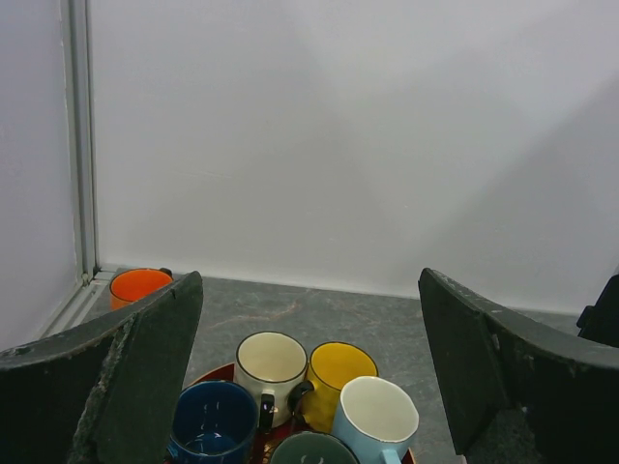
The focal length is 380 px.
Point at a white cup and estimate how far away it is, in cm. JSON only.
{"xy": [272, 360], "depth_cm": 50.2}
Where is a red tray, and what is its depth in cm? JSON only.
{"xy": [265, 442], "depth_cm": 44.6}
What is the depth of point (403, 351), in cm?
66.4
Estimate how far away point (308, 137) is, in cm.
70.2
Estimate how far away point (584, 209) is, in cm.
83.3
